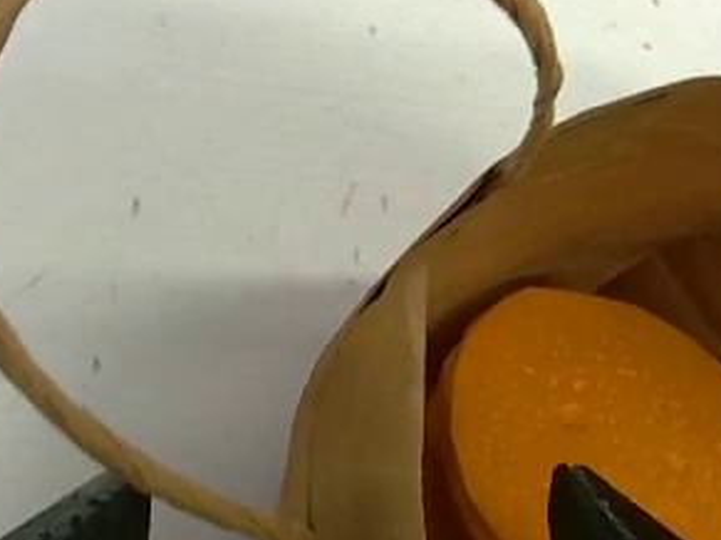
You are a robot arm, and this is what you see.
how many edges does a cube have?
twelve edges

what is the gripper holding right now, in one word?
nothing

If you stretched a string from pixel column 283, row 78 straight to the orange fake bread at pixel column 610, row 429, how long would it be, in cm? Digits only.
21.4

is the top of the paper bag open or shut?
it's open

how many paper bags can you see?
there is one paper bag.

